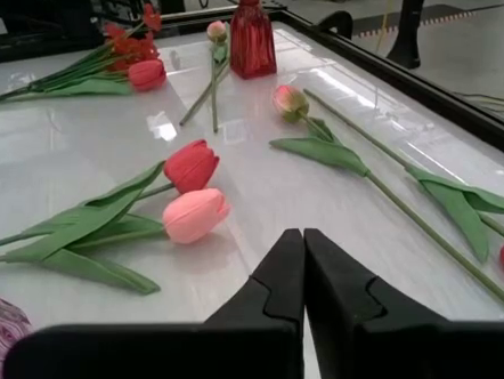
Question: If both were the same real size, which would look bigger in the photo: the leaf at (334, 154) or the pink vase at (253, 46)?
Answer: the leaf

Question: Would a left-to-right scan of this photo reach the pink vase at (253, 46) before the leaf at (334, 154)?
Answer: yes

Question: At a constant speed, which of the leaf at (334, 154) or the pink vase at (253, 46) would the camera reach later if heading straight for it?
Answer: the pink vase

Question: If the arm must grab whichever item is horizontally nearer the left edge of the image, which does it take, the pink vase at (253, 46) or the leaf at (334, 154)?
Answer: the pink vase

